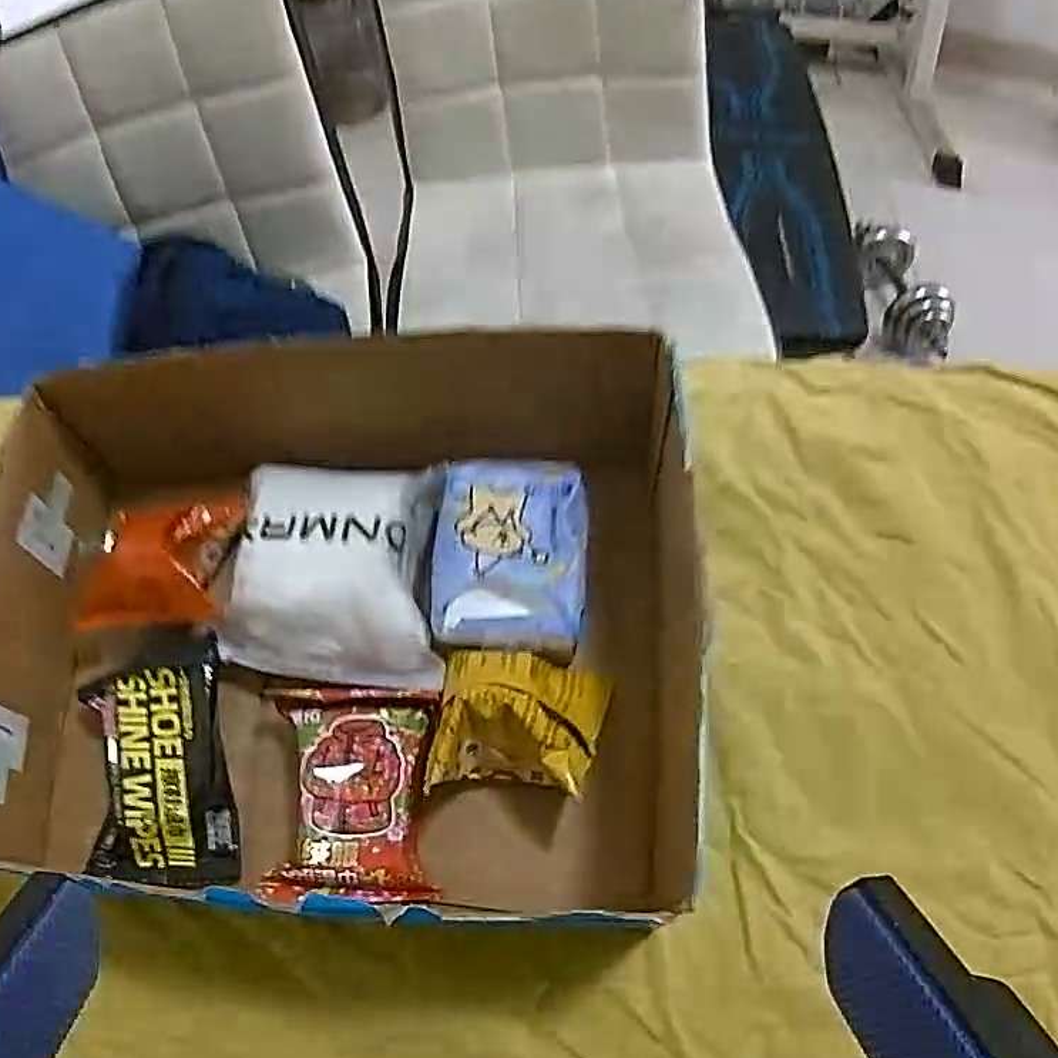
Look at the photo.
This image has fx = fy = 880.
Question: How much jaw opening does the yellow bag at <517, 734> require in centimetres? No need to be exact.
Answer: 7

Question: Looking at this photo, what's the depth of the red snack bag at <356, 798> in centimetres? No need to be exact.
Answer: 39

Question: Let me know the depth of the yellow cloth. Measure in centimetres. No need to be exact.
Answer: 40

